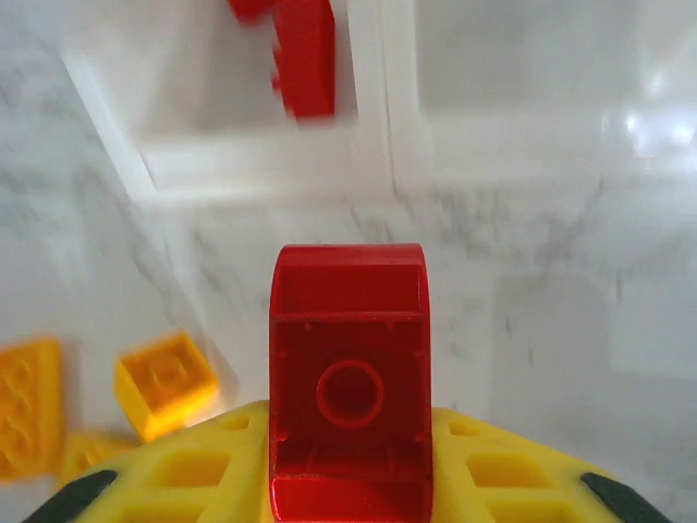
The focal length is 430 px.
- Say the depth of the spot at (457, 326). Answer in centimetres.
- Looks like 18.2 centimetres.
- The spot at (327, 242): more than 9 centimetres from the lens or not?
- Yes.
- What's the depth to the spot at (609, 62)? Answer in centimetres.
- Somewhere near 19.5 centimetres.
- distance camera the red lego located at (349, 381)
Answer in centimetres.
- Depth: 8.5 centimetres.
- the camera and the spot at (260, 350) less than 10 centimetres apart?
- No.
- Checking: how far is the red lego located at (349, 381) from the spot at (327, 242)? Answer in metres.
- I get 0.123 metres.
